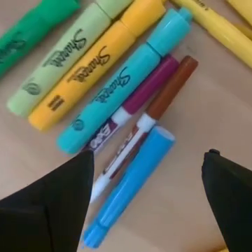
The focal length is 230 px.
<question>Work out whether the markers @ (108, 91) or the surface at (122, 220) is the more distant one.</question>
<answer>The surface at (122, 220)</answer>
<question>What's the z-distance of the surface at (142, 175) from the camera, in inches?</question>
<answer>6.8 inches</answer>
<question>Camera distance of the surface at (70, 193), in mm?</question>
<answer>72 millimeters</answer>
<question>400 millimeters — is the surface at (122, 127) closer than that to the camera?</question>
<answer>Yes</answer>
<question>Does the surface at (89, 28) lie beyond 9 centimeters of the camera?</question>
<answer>Yes</answer>
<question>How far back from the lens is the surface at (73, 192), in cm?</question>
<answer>7.4 centimeters</answer>
